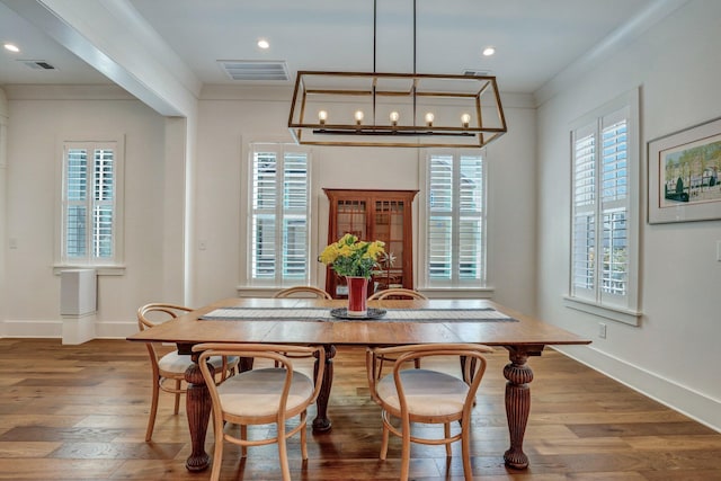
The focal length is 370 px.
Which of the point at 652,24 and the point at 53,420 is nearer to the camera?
the point at 53,420

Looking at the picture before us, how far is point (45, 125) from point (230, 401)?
4.73 metres

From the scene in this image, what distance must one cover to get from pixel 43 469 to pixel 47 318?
11.0ft

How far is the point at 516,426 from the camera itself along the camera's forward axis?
6.60ft

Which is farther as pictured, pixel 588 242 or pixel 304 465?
pixel 588 242

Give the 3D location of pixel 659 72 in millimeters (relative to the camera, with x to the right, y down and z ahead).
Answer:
(2363, -1326, 2932)

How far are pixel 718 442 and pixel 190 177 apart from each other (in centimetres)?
511

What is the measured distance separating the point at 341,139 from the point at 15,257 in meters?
4.24

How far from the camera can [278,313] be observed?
8.23 ft

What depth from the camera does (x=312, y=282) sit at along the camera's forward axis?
4566 mm

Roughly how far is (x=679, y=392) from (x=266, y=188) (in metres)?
4.31

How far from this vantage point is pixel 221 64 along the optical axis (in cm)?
396

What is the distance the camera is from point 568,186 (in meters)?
4.07

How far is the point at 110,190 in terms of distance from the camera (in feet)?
14.9

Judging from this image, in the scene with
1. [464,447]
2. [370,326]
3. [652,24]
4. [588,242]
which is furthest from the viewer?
[588,242]

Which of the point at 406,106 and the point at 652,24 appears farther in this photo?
the point at 406,106

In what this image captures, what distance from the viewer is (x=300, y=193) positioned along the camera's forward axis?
4.55 meters

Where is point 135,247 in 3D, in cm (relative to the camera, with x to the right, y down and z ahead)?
(-275, 8, 454)

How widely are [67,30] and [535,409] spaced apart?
13.9 ft

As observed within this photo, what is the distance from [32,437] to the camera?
2.29m

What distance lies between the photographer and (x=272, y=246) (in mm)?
4555

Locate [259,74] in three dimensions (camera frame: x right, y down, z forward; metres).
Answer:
(-1.13, -1.86, 4.17)

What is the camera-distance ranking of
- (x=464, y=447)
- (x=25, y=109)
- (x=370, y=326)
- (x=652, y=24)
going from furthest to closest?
1. (x=25, y=109)
2. (x=652, y=24)
3. (x=370, y=326)
4. (x=464, y=447)
